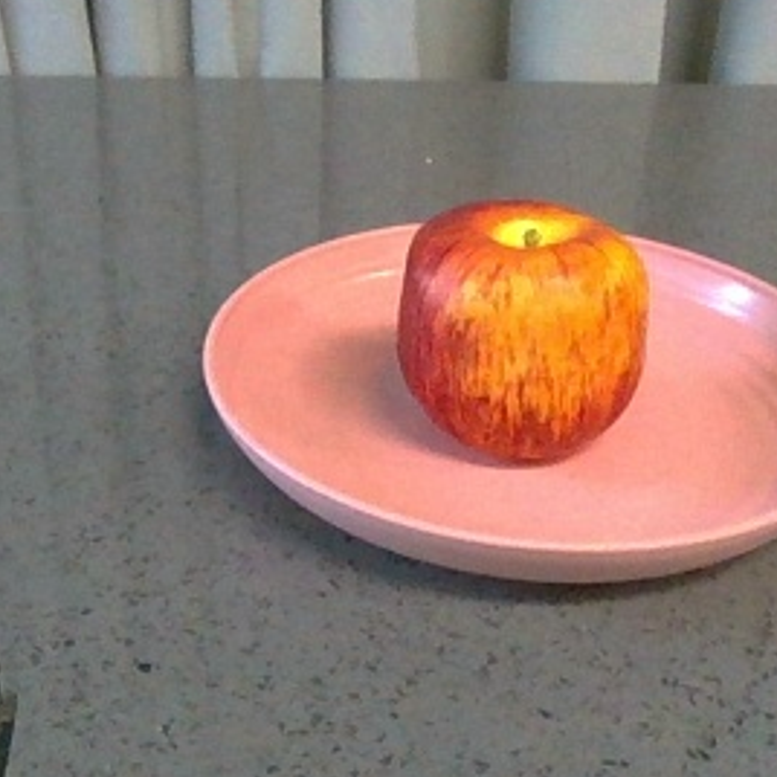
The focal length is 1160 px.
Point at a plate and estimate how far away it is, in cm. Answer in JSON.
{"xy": [740, 430], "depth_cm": 34.8}
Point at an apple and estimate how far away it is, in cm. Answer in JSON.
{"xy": [523, 329], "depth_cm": 29.7}
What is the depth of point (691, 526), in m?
0.309
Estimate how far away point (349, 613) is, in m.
0.283
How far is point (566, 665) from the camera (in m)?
0.270
